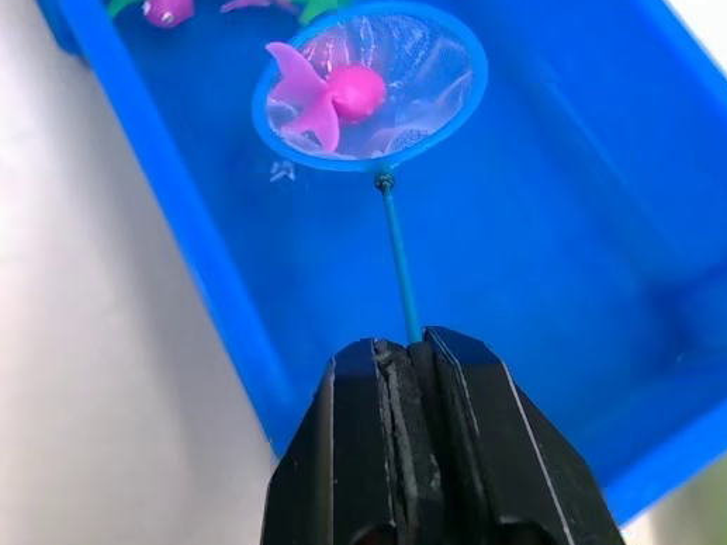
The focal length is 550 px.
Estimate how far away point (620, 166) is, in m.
0.209
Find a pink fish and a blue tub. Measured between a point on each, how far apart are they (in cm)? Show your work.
Pink fish: at (349, 97), depth ≈ 17.6 cm
Blue tub: at (608, 225), depth ≈ 21.2 cm
Gap in the image plane ≈ 10.5 cm
Depth gap = 21.2 − 17.6 = 3.6 cm
Total distance = √(gap in the image plane² + depth gap²) = √(10.5² + 3.6²) = 11.1 cm
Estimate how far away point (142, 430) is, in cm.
19.1
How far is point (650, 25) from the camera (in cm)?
17.8
